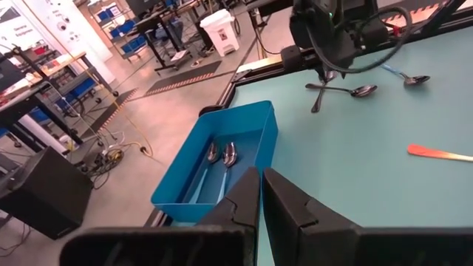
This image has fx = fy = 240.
Operator: How far ahead of the fingertips is the blue bin at pixel [242, 125], measured along the gripper's pointing direction? (in centimetres) Leave out the unit.
Robot: 43.4
Operator: For alignment with the blue bin at pixel [242, 125], what lateral step should the arm take? (in centimetres)
Robot: left by 0.4
